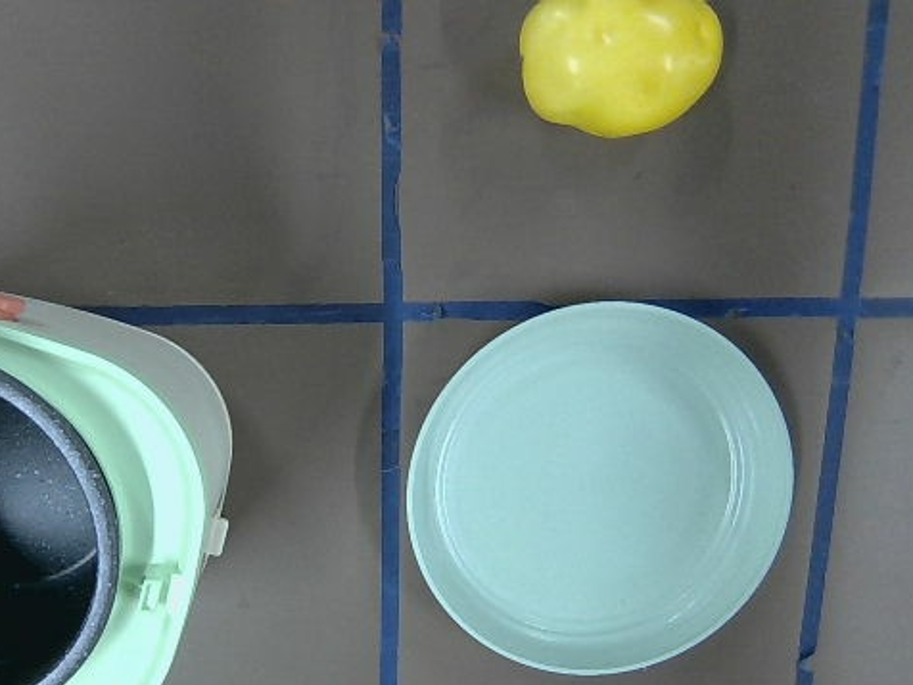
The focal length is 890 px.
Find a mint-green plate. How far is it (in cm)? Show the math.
Location: (601, 484)
Opposite edges: (409, 487), (791, 487)
Size in pixels = 791 - 409 = 382 px
True size ≈ 20.3 cm
Depth = focal length × true size / size in pixels = 890 × 20.3 / 382 = 47.3 cm
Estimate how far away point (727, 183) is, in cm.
45.3
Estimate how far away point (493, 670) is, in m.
0.51
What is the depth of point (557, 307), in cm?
46.8
